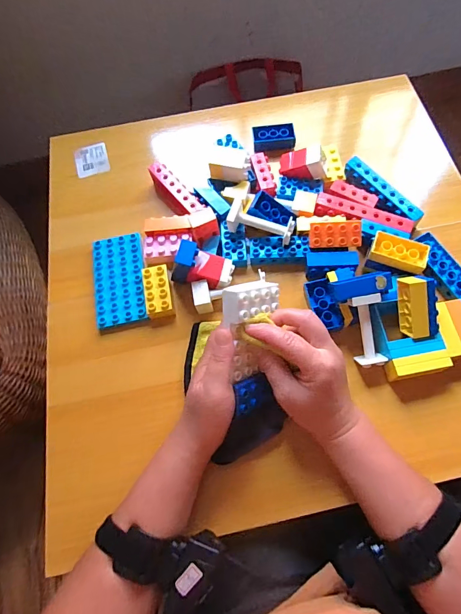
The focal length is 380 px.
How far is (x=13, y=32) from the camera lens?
1131 millimetres

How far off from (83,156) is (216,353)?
1.404 ft

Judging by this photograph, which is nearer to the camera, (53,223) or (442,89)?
(53,223)

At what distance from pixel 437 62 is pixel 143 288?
145.7 centimetres

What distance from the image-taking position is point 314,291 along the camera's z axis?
459mm

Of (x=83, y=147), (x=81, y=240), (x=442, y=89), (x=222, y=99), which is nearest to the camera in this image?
(x=81, y=240)

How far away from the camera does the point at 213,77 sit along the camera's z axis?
969mm

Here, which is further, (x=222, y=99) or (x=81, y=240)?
(x=222, y=99)

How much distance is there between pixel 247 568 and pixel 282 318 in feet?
0.885

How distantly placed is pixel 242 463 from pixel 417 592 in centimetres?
19.5

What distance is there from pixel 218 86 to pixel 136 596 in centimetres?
105.9

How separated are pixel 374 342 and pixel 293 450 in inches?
6.00

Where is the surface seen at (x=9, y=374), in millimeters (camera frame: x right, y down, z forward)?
(-370, 113, 668)

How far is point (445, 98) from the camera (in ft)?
4.133

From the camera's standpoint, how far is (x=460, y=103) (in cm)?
123.3

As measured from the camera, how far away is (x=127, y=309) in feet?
1.589

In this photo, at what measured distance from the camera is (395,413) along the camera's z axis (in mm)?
420

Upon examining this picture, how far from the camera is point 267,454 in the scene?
41.1 centimetres

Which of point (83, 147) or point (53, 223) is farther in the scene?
point (83, 147)

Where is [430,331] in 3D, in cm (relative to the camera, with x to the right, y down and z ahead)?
(22.5, 2.7, 40.9)

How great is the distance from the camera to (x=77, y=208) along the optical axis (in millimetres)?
557

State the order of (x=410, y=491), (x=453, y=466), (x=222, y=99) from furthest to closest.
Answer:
(x=222, y=99) > (x=453, y=466) > (x=410, y=491)

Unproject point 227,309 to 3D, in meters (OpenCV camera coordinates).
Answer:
(-0.001, 0.002, 0.365)
